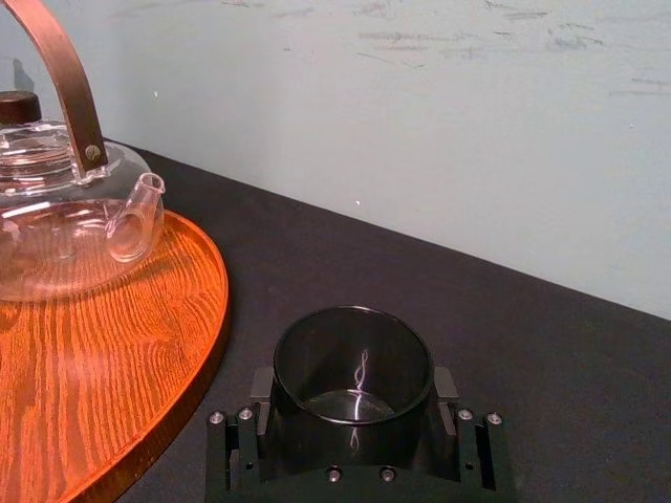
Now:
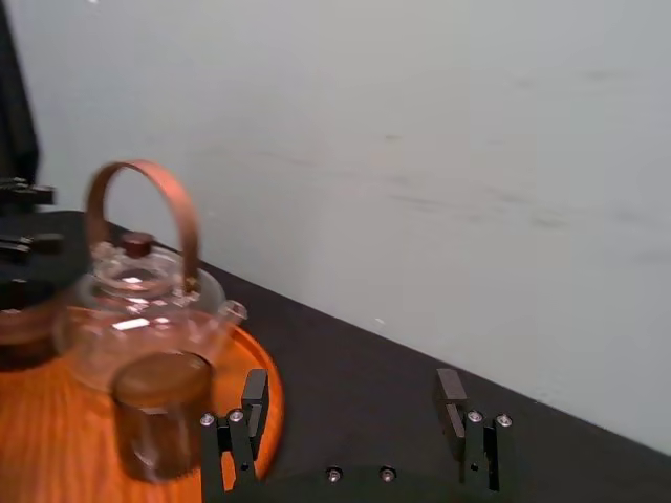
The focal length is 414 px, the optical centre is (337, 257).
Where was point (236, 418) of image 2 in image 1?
on the gripper
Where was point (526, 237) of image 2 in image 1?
[536, 71]
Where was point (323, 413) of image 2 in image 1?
[283, 307]
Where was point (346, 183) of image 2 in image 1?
[304, 27]
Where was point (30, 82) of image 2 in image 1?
out of view
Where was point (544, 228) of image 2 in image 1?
[561, 55]
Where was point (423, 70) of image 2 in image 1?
out of view
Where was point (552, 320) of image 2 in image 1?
[564, 181]
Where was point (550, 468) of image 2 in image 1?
[556, 355]
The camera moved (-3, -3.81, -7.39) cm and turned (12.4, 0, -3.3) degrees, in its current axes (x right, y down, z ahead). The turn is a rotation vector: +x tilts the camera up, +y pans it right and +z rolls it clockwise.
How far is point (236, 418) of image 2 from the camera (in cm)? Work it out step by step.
Same point in image 1: it moves with the camera, so can't triangulate
Depth by eye ≈ 15.2 cm
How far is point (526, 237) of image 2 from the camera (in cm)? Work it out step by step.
Same point in image 1: (536, 71)
Lens distortion: small
Corrected for the turn = (536, 71) rotated by (-12.4, 0, 3.3) degrees = (530, 181)
Disparity in y = 181 − 237 = -56 px
Pixels from centre = 181 − 257 = -76 px
Depth = (focal length × move down − pixels from centre × move ahead) / disparity = (414 × (-3.81) − (-76) × (-7.39)) / (-56) = (-1577.34 − 561.64) / (-56) = -2138.98 / (-56) = 38.2 cm
